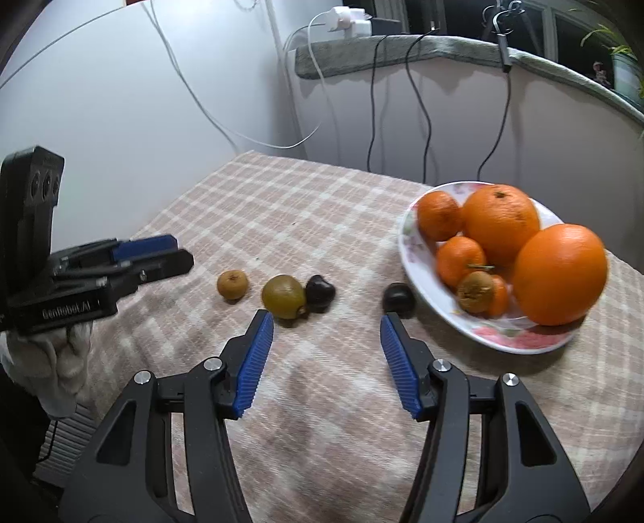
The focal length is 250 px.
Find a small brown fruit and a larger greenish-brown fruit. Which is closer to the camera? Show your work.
Small brown fruit: at (231, 282), depth ~ 19.3 cm
Larger greenish-brown fruit: at (282, 293), depth ~ 16.9 cm
Compare the depths: 16.9 < 19.3
Closer to the camera: larger greenish-brown fruit
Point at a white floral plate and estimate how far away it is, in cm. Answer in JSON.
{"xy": [513, 333], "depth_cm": 11.7}
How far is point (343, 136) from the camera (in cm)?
50.5
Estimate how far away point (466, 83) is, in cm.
27.9
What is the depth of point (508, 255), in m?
0.142
